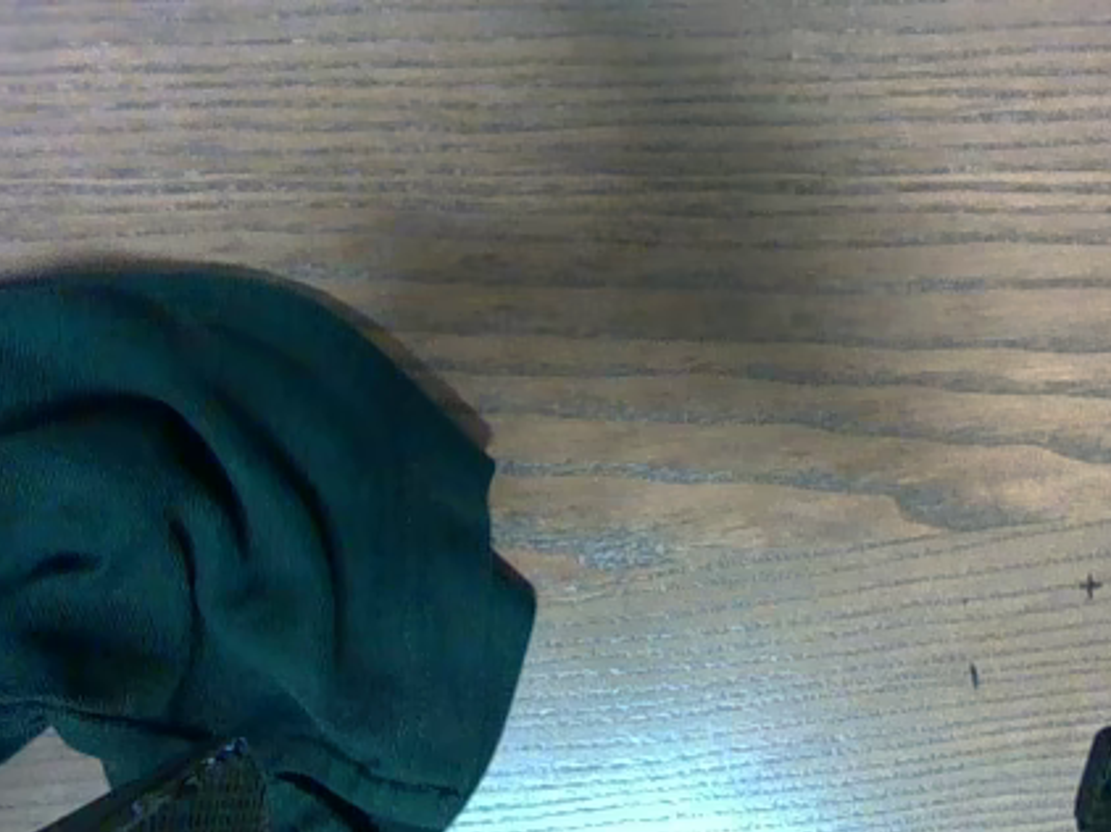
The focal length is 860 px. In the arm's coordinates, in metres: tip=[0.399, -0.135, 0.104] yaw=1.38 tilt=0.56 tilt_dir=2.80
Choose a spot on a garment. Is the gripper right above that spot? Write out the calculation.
Garment: pixel (148, 517)
Where the gripper would land: (604, 661)
Gap right in the image ≈ -0.095 m
Gap up in the image ≈ 0.033 m
Image right, in the arm's axes = (cos(yaw), sin(yaw)) = (cos(1.38), sin(1.38)) = (0.190, 0.982)
Image up, in the arm's axes = (-sin(yaw), cos(yaw)) = (-0.982, 0.190)
Move = gap right · image right + gap up · image up = -0.095 · (0.190, 0.982) + 0.033 · (-0.982, 0.190) = (-0.050, -0.087) m
Goal = tip + move = (0.399, -0.135) + (-0.050, -0.087) = (0.349, -0.222) m
Length of the move = √((-0.050)² + (-0.087)²) = 0.100 m
Lined up (within 0.02 m)? 0.100 ≥ 0.02, so no
